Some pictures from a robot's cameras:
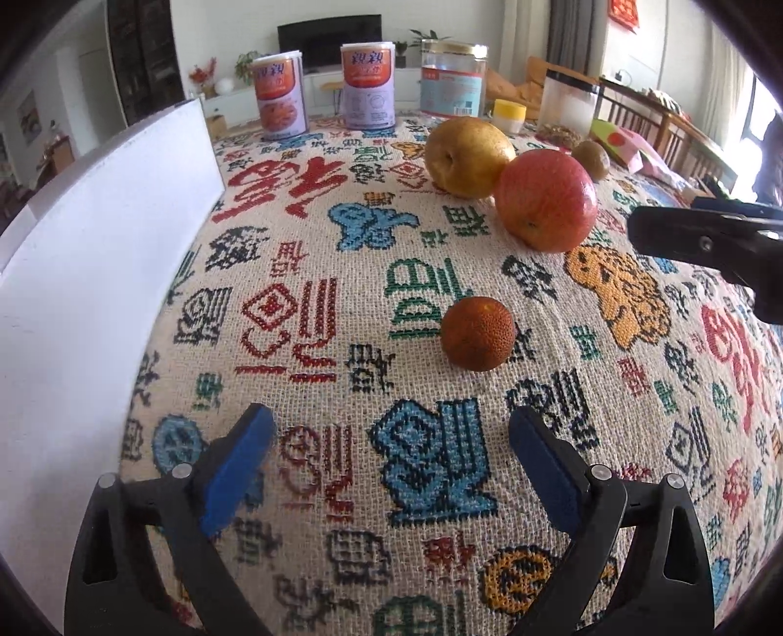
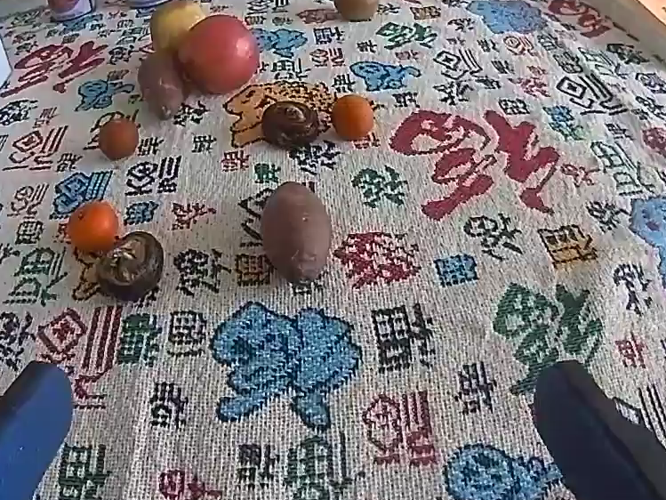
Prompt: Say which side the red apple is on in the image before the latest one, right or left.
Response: Right.

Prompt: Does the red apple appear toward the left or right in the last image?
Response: Left.

